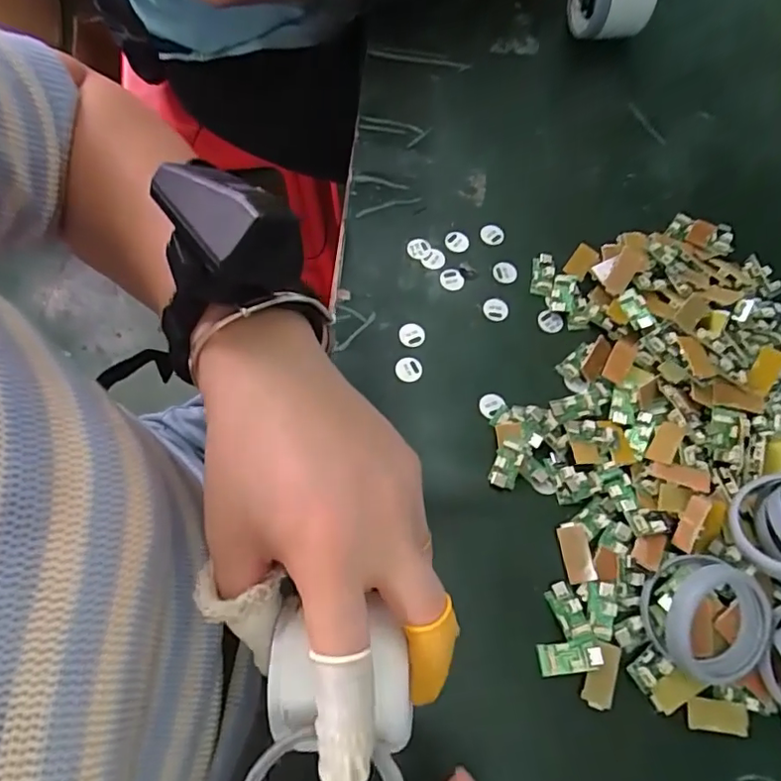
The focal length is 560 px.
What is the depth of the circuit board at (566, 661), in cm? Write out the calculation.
Opposite edges: (538, 661), (602, 654)
Physical size ≈ 3.4 cm
Apparent size = √((602 − 538)² + (661 − 654)²) = 64 px
Depth = focal length × physical size / apparent size = 560 × 3.4 / 64 = 29.8 cm
